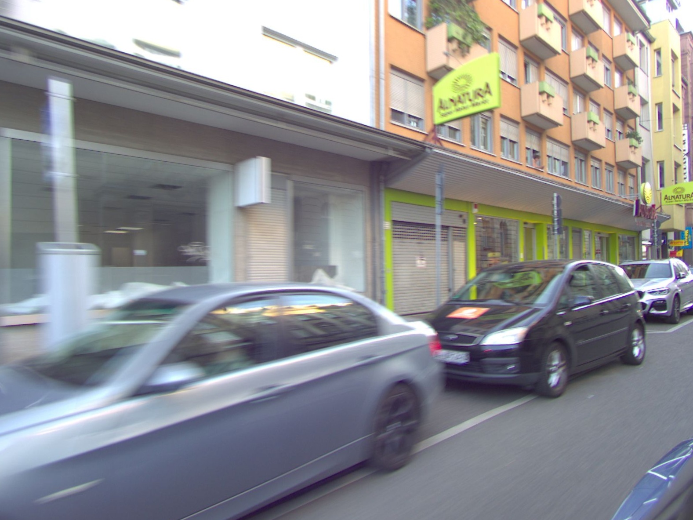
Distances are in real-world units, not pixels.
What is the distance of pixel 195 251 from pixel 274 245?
5.78 feet

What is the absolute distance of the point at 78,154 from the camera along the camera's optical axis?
6.75m

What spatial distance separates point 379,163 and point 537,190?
6.69 m

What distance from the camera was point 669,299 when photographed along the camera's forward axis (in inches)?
457

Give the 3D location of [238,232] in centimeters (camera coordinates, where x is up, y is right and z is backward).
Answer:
(51, -209, -826)

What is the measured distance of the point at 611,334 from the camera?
6346 millimetres

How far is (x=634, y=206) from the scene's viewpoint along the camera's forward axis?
71.3ft

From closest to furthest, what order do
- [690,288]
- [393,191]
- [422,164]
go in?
[422,164]
[393,191]
[690,288]

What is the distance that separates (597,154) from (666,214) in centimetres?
660

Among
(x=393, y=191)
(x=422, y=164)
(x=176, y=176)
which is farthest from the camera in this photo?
(x=393, y=191)

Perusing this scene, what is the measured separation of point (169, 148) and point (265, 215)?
224cm

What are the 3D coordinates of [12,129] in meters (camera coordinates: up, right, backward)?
(1.74, -4.64, -5.67)

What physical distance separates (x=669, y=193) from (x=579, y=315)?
1031 inches

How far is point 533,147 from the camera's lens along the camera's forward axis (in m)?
17.7

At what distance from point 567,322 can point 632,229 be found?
25.3 meters

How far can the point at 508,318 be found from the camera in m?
5.21

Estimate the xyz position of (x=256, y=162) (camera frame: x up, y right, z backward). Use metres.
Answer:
(1.68, -1.62, -7.70)

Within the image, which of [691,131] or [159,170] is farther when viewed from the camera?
[691,131]

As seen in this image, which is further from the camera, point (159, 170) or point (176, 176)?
point (176, 176)

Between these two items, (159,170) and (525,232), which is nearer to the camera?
(159,170)

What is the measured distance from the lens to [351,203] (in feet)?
36.6

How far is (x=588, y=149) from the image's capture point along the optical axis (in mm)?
21669

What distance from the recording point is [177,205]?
12790mm
